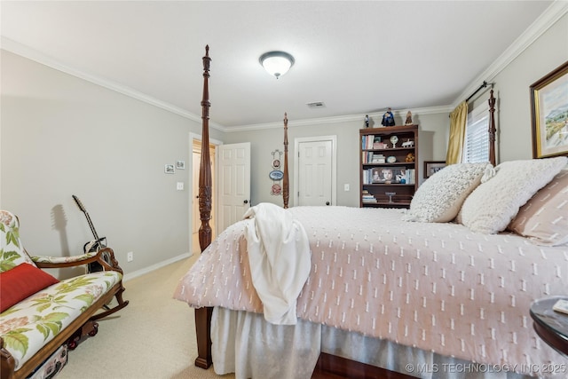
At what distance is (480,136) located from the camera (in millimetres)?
2832

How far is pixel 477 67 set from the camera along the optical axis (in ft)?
7.94

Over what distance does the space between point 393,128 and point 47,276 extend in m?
4.28

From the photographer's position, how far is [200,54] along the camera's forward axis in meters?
2.17

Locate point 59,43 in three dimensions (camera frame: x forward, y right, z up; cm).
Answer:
(198, -195, 127)

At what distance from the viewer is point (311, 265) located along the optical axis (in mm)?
1212

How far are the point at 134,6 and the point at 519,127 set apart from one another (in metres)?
3.27

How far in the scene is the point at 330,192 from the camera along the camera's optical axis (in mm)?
4234

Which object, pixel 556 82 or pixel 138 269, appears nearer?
pixel 556 82

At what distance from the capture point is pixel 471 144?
3.05 m

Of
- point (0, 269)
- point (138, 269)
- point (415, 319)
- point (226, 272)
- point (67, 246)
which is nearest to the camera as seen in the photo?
point (415, 319)

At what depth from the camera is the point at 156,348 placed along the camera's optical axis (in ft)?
5.48

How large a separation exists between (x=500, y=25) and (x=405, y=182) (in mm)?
2265

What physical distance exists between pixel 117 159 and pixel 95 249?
1090 millimetres

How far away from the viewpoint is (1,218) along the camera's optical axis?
1.73 meters

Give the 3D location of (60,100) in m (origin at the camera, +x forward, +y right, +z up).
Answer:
(2.32, -2.27, 0.90)

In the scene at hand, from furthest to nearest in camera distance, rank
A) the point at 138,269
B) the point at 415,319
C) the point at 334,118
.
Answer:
the point at 334,118 → the point at 138,269 → the point at 415,319

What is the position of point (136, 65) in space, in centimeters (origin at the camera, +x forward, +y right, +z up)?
(235, -152, 128)

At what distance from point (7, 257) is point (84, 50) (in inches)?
71.8

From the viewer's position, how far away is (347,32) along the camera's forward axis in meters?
1.85

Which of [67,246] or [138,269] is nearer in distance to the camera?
[67,246]

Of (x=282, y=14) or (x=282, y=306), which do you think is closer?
(x=282, y=306)

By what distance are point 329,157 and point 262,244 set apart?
328 cm
